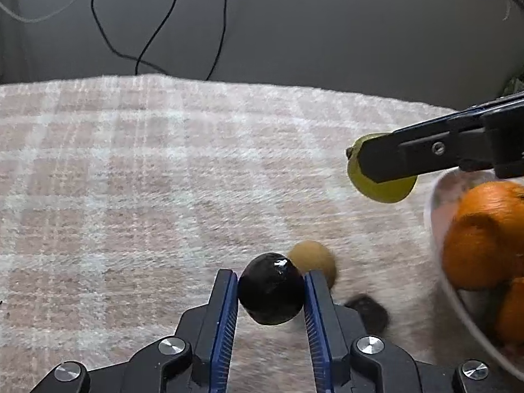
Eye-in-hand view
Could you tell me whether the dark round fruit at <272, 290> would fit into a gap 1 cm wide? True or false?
false

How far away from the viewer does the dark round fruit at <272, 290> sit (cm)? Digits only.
11.4

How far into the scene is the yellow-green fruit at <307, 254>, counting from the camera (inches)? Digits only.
6.2

